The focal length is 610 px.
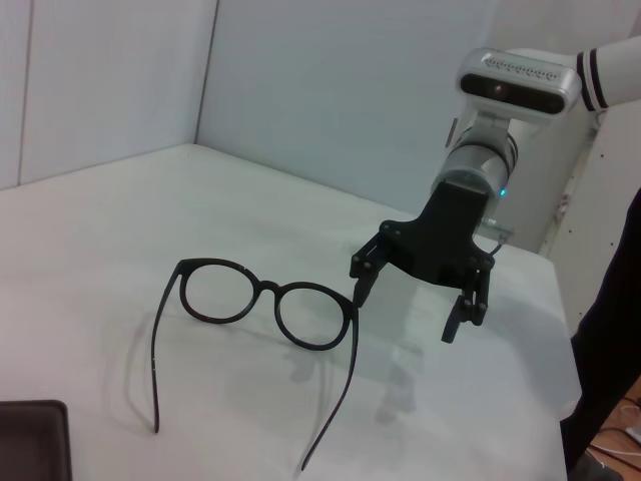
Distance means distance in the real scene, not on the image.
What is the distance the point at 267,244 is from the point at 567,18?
1376 millimetres

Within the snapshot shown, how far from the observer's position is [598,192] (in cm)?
182.8

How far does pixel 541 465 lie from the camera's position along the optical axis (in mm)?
428

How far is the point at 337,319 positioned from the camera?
21.82 inches

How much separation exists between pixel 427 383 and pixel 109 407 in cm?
24.4

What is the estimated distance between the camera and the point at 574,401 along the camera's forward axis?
52.3 cm

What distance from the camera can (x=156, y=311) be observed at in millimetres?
491

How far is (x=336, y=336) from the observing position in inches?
20.69

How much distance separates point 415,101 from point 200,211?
36.4 centimetres

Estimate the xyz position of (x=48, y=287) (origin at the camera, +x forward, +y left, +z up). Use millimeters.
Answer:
(485, 209, -34)

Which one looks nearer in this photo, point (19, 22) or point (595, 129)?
point (19, 22)

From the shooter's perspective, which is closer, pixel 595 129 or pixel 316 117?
pixel 316 117

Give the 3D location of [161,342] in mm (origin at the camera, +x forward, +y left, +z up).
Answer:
(452, 112, -73)

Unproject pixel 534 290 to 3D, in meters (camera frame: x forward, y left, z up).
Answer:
(0.750, -0.269, -0.057)

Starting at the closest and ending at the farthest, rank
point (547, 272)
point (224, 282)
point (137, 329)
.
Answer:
point (137, 329)
point (224, 282)
point (547, 272)

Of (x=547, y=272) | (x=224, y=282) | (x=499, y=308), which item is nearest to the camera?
(x=224, y=282)

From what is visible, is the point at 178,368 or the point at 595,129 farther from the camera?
the point at 595,129

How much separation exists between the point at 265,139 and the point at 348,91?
0.152 m

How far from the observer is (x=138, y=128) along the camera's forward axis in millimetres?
827

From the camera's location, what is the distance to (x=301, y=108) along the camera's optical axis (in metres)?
0.929

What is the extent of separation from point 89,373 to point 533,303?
0.506 metres

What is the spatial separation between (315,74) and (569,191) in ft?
4.072

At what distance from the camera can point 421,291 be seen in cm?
66.1
